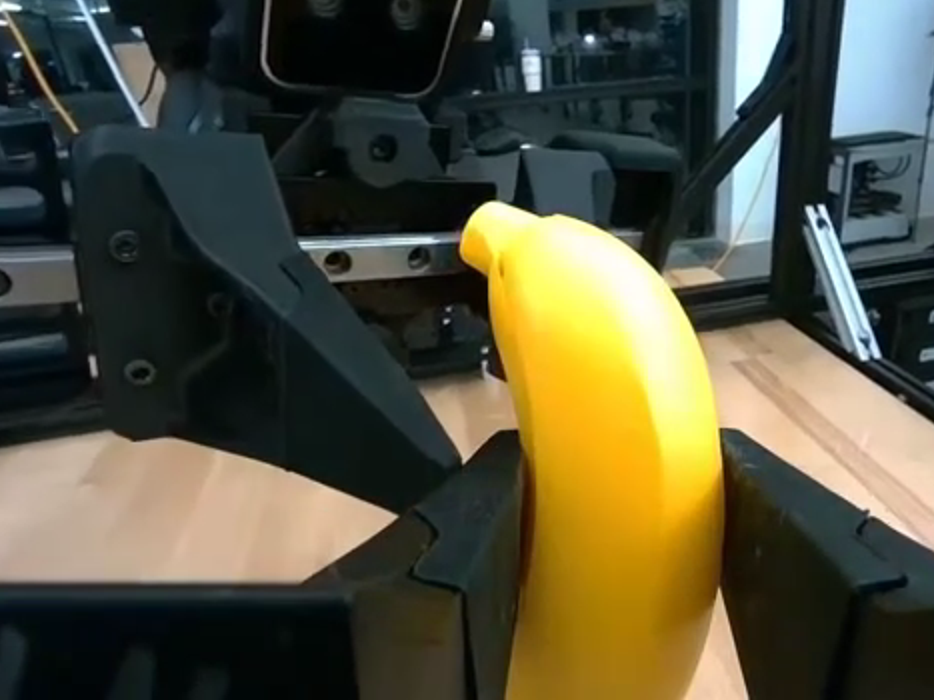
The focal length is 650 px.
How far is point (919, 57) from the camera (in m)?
3.300
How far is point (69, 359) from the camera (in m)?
0.128
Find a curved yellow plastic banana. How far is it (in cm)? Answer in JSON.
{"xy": [595, 333], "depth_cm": 8.9}
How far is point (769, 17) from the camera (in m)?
3.147
